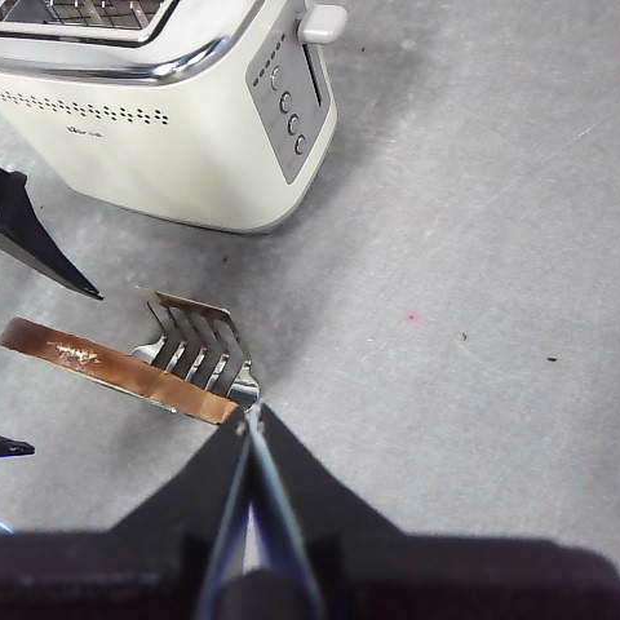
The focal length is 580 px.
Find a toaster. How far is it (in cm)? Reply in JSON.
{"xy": [182, 110], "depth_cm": 34.2}
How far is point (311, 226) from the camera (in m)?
0.46
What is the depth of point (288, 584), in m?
0.07
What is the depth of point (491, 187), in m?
0.43
